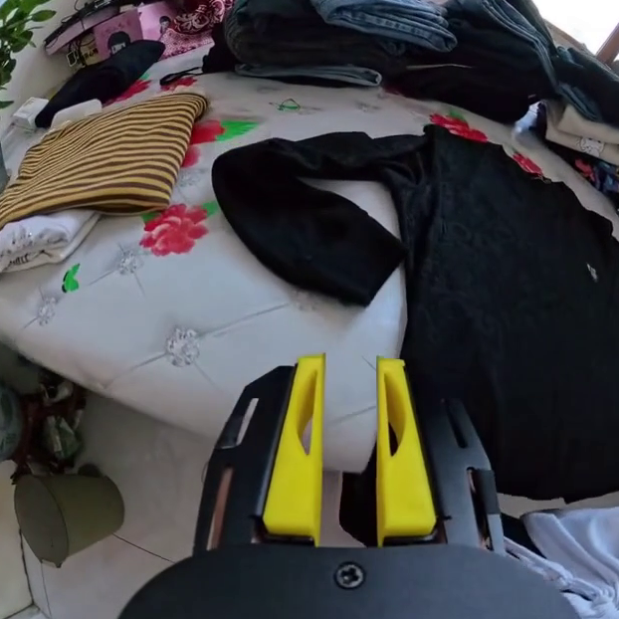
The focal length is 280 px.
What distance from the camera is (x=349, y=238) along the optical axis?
1.124 feet

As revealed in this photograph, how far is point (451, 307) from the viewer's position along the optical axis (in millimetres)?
311

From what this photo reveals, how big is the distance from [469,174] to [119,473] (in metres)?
1.63

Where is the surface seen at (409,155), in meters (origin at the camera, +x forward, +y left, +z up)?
(0.438, -0.163, 0.278)

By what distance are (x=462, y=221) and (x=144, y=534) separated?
1568 mm

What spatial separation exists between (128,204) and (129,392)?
10.08 inches

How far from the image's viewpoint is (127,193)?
33.0 cm

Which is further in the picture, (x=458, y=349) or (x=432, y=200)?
(x=432, y=200)

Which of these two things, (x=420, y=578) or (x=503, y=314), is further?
(x=503, y=314)

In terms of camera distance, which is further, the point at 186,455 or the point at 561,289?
the point at 186,455

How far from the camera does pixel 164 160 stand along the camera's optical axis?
0.36 metres

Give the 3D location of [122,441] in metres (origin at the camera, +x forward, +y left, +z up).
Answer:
(1.056, 0.894, -0.556)

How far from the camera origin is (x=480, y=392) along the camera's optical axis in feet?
0.87

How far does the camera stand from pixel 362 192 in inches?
15.96

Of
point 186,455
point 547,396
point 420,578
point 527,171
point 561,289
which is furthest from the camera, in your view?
point 186,455

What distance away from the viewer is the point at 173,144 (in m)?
0.38

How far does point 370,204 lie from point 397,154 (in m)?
0.12

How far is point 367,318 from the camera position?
12.06 inches

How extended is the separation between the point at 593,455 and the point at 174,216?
71.3cm

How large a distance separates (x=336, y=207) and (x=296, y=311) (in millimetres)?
161

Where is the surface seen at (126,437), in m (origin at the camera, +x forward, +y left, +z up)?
(1.067, 0.872, -0.539)

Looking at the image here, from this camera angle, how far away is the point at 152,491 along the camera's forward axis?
3.191 ft

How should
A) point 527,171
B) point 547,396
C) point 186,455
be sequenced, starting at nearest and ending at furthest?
point 547,396 < point 527,171 < point 186,455
